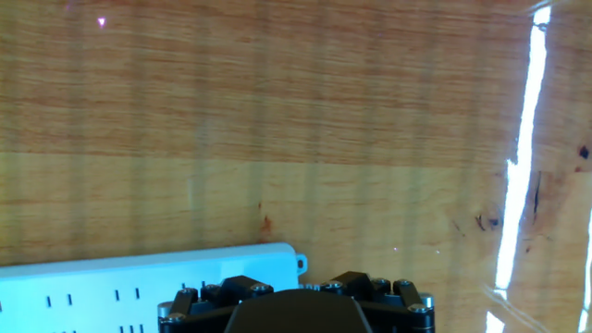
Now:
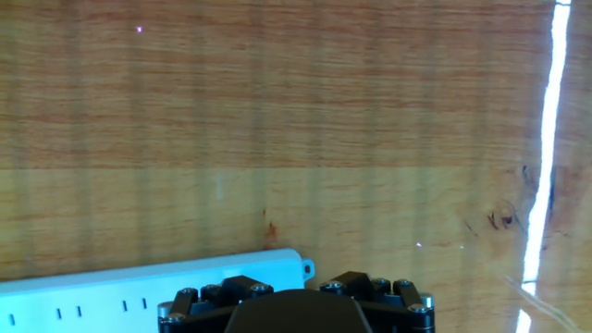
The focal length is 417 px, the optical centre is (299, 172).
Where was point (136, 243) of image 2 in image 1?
[129, 232]
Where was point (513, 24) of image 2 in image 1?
[507, 33]
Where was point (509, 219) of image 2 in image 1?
[495, 221]
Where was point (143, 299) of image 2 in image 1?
[136, 288]
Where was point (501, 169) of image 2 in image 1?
[490, 172]
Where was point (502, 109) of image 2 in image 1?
[493, 114]
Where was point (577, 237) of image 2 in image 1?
[558, 240]
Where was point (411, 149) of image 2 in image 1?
[406, 149]
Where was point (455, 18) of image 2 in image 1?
[453, 25]
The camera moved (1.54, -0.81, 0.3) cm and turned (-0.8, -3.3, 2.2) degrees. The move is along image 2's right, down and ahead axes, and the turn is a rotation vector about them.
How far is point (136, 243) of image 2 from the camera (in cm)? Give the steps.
In image 1: (129, 232)
Lens distortion: small
Corrected for the turn = (129, 232) rotated by (0.8, 3.3, -2.2) degrees = (159, 231)
Disparity in x = 159 - 136 = 23 px
Pixels from centre = 159 - 299 = -140 px
Depth = (focal length × move right - pixels from centre × move ahead) / disparity = (417 × 1.54 - (-140) × 0.3) / 23 = (642.18 - (-42)) / 23 = 684.18 / 23 = 29.7 cm
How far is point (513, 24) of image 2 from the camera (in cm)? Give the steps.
In image 1: (507, 33)
Lens distortion: small
Corrected for the turn = (507, 33) rotated by (0.8, 3.3, -2.2) degrees = (533, 13)
Disparity in x = 533 - 513 = 20 px
Pixels from centre = 533 - 299 = 234 px
Depth = (focal length × move right - pixels from centre × move ahead) / disparity = (417 × 1.54 - 234 × 0.3) / 20 = (642.18 - 70.2) / 20 = 571.98 / 20 = 28.6 cm
